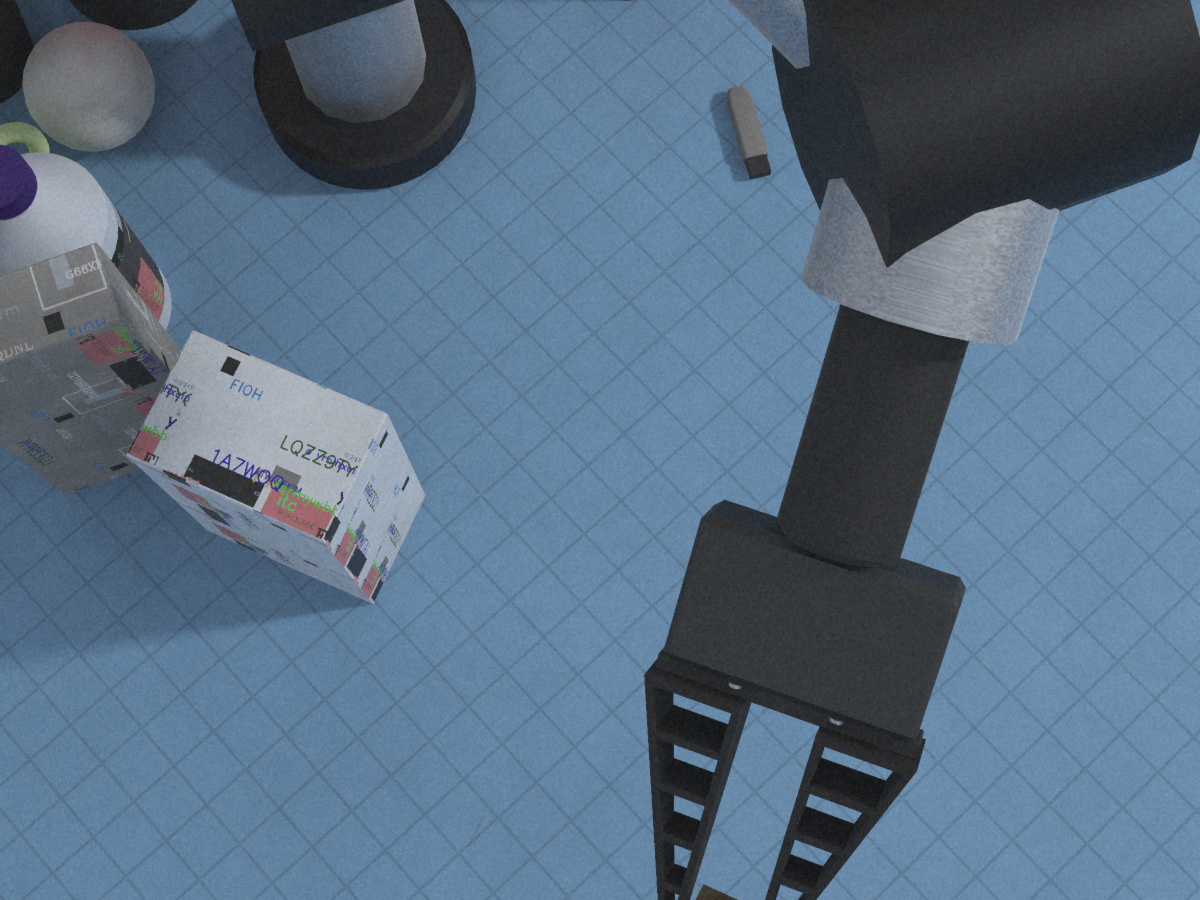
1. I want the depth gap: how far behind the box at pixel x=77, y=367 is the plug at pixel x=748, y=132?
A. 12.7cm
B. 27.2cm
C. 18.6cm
C.
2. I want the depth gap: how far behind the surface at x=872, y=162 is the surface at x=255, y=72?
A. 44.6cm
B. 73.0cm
A.
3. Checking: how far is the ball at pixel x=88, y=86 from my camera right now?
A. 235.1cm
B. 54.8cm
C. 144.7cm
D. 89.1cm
D.
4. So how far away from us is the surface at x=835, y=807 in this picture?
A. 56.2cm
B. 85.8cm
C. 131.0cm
B.
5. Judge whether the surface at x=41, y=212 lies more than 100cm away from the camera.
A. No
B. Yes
A.
